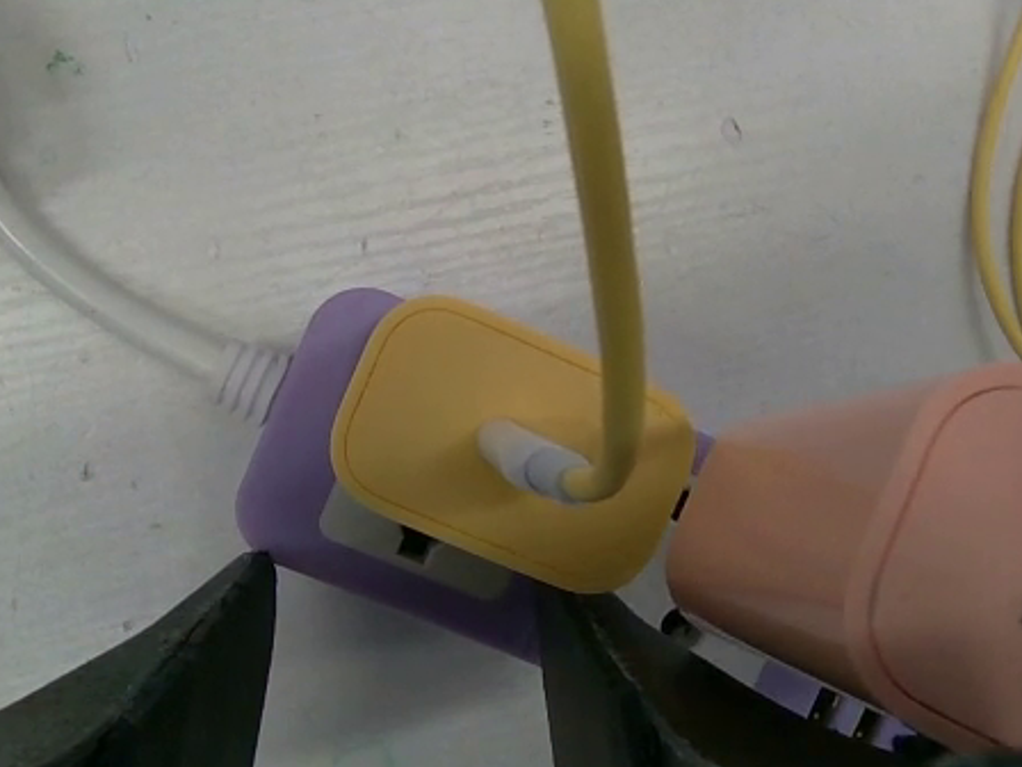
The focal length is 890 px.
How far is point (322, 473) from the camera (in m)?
0.136
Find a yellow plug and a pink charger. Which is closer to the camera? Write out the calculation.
Yellow plug: pixel (450, 368), depth ≈ 10.1 cm
Pink charger: pixel (947, 546), depth ≈ 5.9 cm
Compare the depths: 5.9 < 10.1
Closer: pink charger
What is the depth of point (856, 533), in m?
0.063
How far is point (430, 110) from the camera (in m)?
0.172
